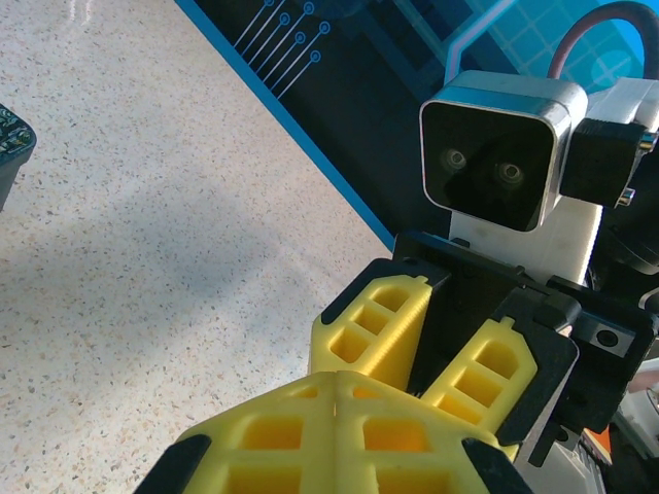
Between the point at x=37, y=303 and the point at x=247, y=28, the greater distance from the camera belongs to the point at x=247, y=28.
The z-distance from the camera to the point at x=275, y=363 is 14.6 inches.
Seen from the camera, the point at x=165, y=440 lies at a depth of 10.6 inches.
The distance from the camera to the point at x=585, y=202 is 5.0 inches.
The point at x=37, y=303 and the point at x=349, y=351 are 9.3 inches apart.
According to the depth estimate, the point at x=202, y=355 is 12.7 inches from the camera.
